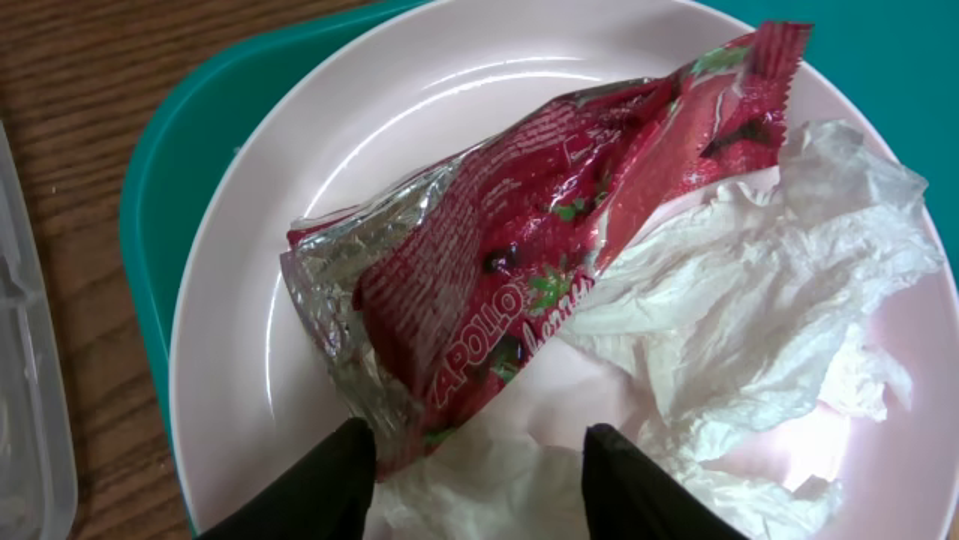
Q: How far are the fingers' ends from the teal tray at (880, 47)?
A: It measures 6.6 inches.
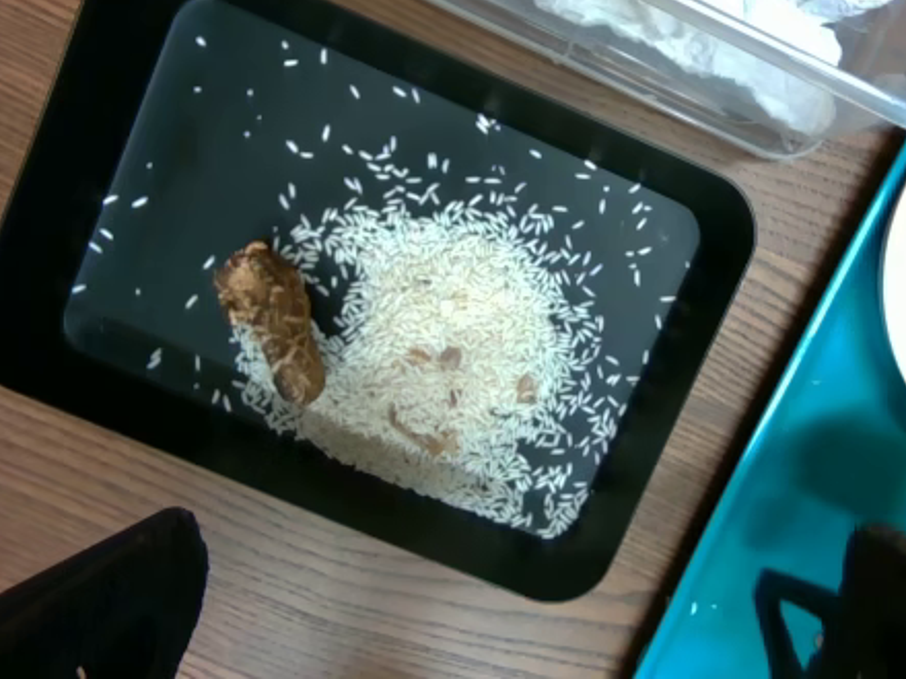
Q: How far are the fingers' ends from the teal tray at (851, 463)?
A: It measures 10.4 inches.
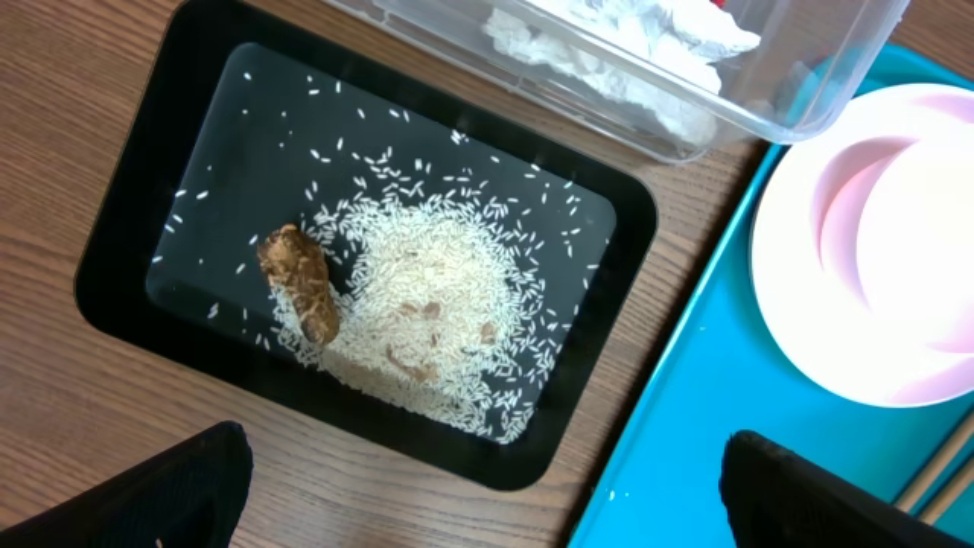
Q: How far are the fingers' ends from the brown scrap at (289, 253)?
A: It measures 8.2 inches.
